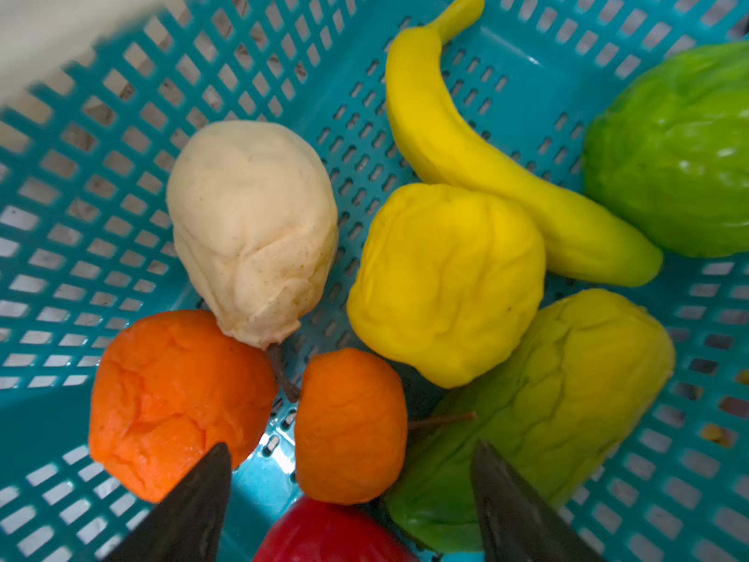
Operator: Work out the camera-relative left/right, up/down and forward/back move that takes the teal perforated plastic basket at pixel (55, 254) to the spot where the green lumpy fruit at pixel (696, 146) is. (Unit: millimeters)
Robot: 216 mm to the right; 30 mm up; 18 mm back
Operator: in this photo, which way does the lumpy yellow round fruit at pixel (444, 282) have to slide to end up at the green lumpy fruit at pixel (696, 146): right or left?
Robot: right
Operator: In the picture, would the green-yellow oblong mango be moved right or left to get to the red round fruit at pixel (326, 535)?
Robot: left
